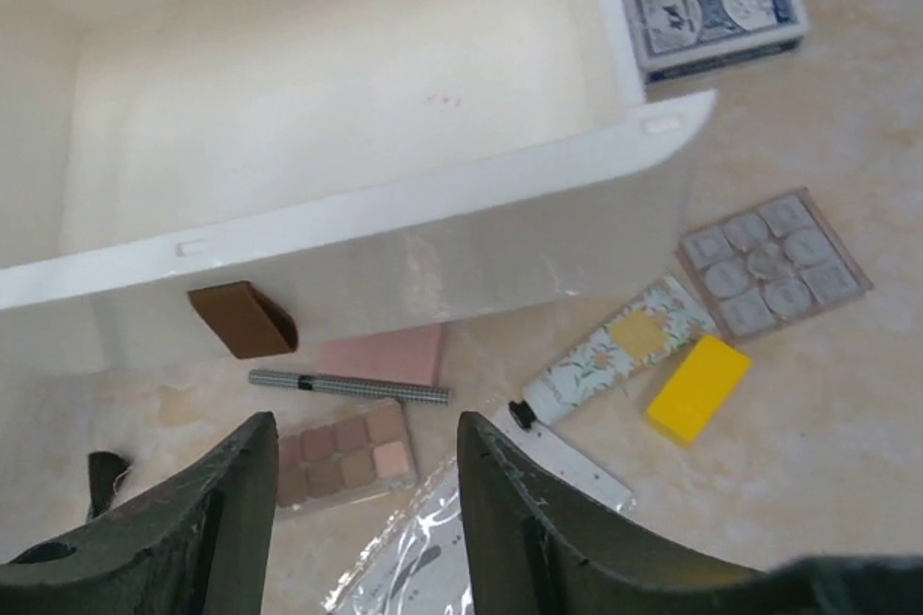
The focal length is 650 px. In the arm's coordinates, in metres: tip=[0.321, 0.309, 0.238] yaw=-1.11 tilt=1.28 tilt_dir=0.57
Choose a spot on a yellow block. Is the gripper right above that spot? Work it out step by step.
Yellow block: pixel (702, 383)
Going straight down, the gripper lands at: (506, 528)
Gap right in the picture ≈ 0.102 m
Gap up in the picture ≈ 0.062 m
Picture right, in the arm's axes = (cos(yaw), sin(yaw)) = (cos(-1.11), sin(-1.11)) = (0.445, -0.896)
Picture up, in the arm's axes = (-sin(yaw), cos(yaw)) = (0.896, 0.445)
Move = gap right × picture right + gap up × picture up = 0.102 × (0.445, -0.896) + 0.062 × (0.896, 0.445) = (0.101, -0.064) m
Target = tip + move = (0.321, 0.309) + (0.101, -0.064) = (0.422, 0.245) m
Distance to move = √(0.101² + (-0.064)²) = 0.120 m
Lined up (within 0.02 m)? 0.120 ≥ 0.02, so no
